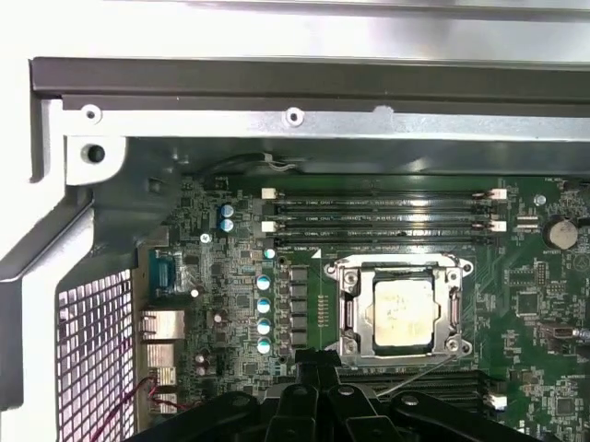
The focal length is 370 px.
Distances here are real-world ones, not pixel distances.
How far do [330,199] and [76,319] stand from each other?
0.523ft

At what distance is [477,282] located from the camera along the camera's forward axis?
25.3cm

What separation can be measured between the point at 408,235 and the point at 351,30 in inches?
6.24

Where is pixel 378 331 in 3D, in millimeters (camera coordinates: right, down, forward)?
(55, 71, 241)

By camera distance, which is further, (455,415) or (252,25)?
(252,25)

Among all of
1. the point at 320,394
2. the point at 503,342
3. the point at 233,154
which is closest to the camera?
the point at 320,394

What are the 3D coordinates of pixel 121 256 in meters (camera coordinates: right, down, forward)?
(-0.091, 0.016, 0.190)

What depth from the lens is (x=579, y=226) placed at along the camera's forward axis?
255mm

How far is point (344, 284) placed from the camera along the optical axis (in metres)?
0.243

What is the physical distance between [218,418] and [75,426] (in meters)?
0.082

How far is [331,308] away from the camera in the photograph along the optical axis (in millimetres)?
247

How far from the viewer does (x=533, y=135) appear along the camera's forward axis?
0.097 meters

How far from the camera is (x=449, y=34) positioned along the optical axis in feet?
0.906

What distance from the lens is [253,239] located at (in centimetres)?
24.3

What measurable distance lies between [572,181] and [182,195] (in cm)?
27.1

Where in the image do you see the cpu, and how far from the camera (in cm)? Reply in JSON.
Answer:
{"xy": [406, 310], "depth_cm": 24.2}

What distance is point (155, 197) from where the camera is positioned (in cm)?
15.7

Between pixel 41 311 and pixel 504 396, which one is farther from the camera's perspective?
pixel 504 396
